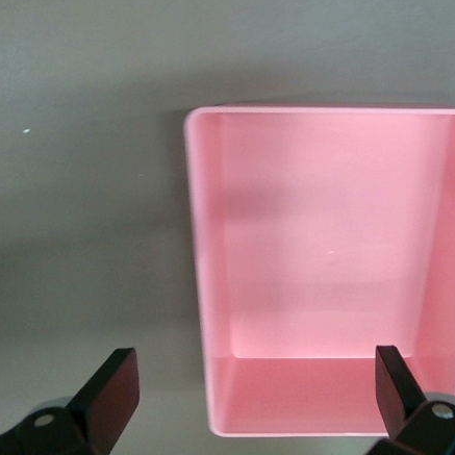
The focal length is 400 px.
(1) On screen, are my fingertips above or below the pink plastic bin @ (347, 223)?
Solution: Below
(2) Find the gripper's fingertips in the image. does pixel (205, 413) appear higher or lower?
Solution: Lower
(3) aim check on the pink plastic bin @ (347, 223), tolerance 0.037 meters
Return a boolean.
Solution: False
